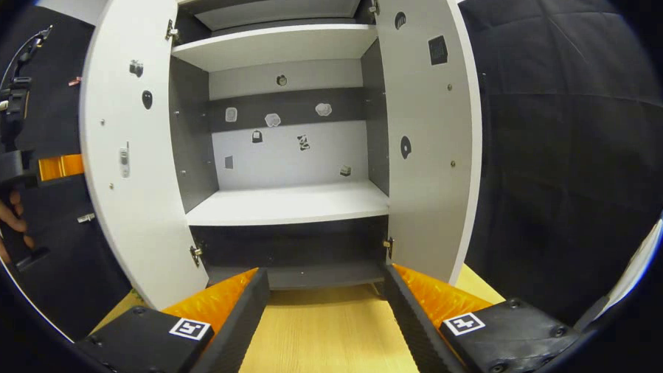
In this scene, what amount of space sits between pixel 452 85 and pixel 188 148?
0.513m

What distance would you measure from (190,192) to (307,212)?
267 mm

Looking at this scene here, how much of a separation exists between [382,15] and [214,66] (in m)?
0.434

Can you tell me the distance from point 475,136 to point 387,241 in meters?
0.329

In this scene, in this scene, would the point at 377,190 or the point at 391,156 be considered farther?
the point at 377,190

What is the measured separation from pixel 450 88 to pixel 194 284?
1.861 ft

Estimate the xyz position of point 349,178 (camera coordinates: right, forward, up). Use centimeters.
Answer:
(4.9, 65.2, 2.6)

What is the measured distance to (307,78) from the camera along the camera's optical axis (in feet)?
1.814

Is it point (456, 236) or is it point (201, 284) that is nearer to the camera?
point (456, 236)

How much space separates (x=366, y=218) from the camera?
66.5 cm

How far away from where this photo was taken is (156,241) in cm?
30.1

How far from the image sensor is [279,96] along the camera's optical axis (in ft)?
1.844

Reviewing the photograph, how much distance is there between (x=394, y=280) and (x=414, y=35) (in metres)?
0.308

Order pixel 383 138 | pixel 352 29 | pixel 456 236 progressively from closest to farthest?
1. pixel 456 236
2. pixel 352 29
3. pixel 383 138

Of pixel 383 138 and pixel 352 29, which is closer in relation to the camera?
pixel 352 29

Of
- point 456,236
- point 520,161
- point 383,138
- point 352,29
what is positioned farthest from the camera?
point 520,161

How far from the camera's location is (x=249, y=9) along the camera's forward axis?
402mm

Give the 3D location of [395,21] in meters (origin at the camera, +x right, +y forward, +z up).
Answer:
(0.102, 0.264, 0.277)

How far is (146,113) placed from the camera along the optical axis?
278 mm

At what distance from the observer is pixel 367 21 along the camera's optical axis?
39.0 centimetres

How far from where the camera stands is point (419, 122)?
28.7 cm

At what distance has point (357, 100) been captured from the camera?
1.912 ft

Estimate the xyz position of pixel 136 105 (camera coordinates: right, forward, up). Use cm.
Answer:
(-29.9, 24.7, 13.2)
